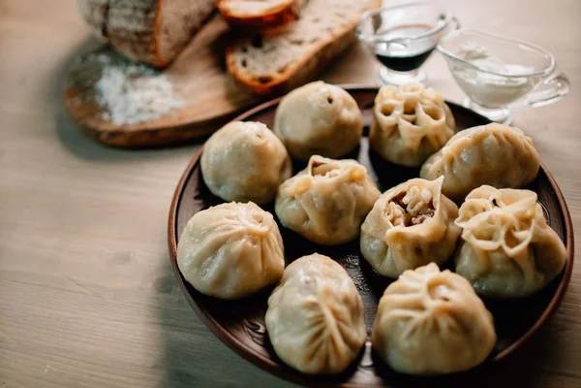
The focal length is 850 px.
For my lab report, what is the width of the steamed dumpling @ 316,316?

approximately 0.070 metres

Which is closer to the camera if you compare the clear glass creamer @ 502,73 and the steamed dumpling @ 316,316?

the steamed dumpling

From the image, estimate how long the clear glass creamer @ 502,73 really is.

approximately 0.105 metres

